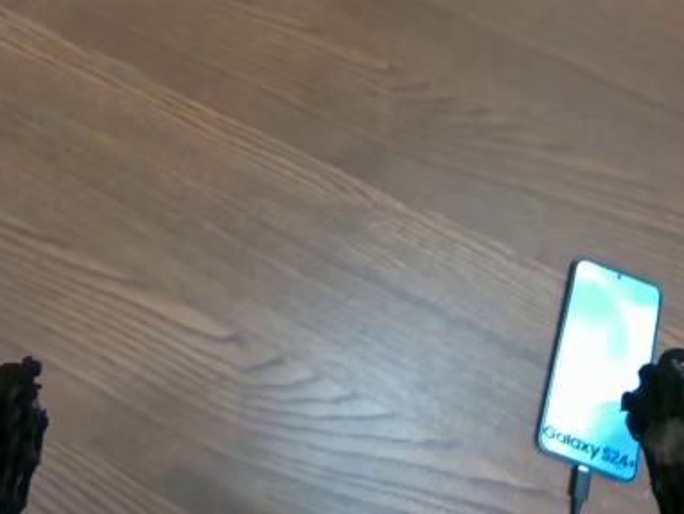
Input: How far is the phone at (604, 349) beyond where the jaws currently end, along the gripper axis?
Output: About 0.291 meters along the axis.
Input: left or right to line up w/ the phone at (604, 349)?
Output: Should be right.
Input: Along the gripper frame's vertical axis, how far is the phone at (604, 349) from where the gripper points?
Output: Move the gripper 0.246 meters down.
